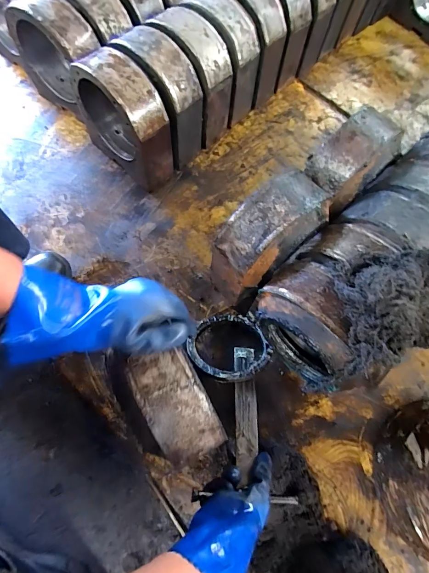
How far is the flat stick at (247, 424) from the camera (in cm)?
54.8
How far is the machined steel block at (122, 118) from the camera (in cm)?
71.4
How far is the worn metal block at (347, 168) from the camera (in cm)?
60.8
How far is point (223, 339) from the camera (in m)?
0.612
